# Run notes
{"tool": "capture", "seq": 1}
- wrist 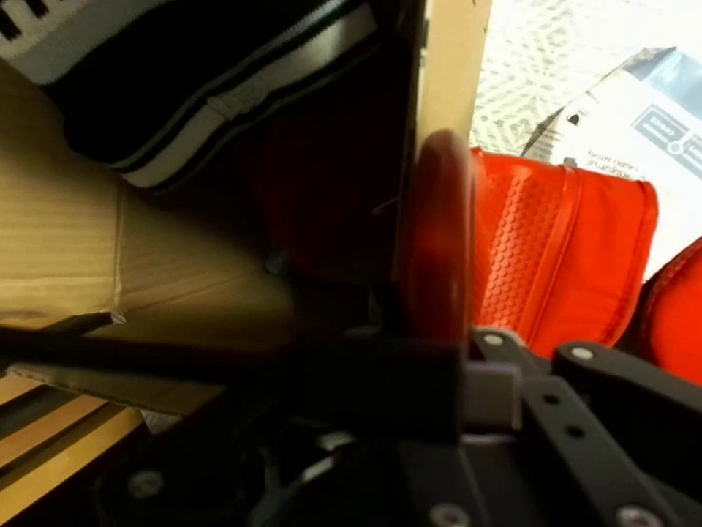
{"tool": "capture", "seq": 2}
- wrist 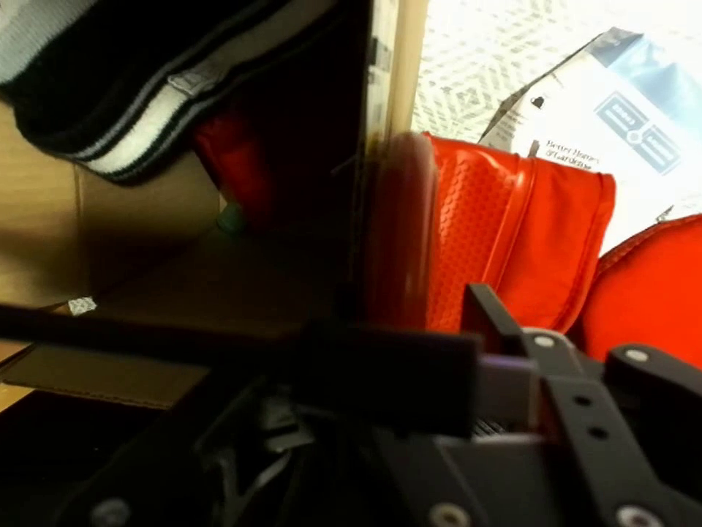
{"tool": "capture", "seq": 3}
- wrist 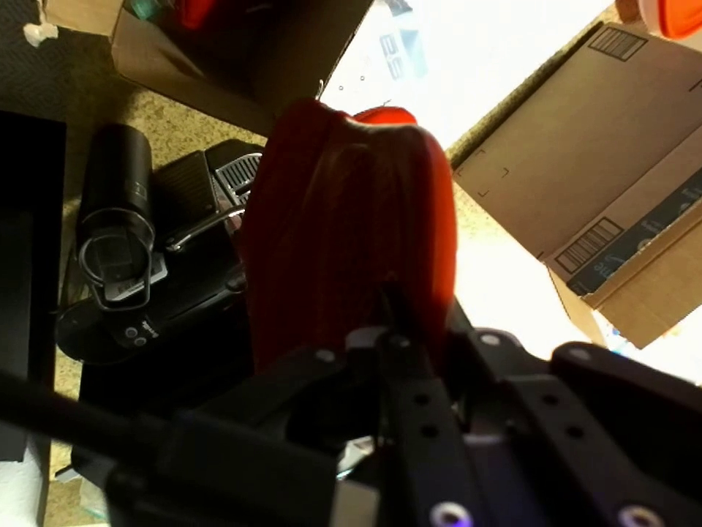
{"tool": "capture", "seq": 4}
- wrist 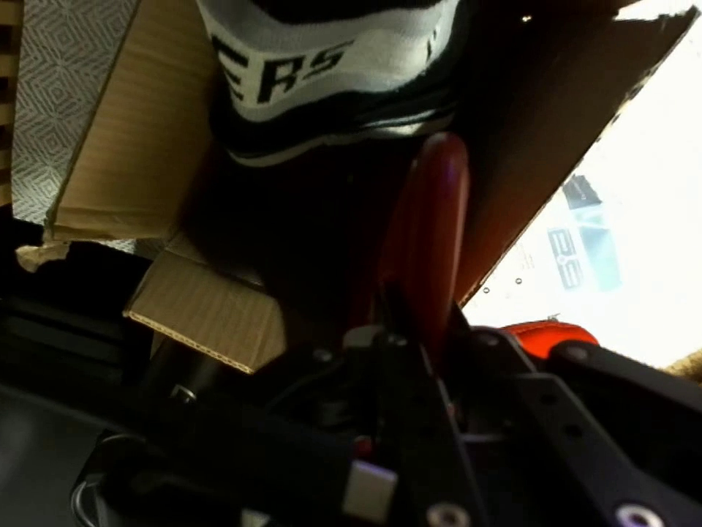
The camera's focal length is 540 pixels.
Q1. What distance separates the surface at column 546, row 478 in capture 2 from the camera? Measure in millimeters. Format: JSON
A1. {"estimate_mm": 86}

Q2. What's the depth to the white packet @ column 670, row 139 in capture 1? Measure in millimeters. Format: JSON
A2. {"estimate_mm": 352}

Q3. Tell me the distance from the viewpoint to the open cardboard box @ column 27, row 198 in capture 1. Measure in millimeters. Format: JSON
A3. {"estimate_mm": 252}

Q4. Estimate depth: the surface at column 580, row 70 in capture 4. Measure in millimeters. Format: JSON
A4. {"estimate_mm": 293}

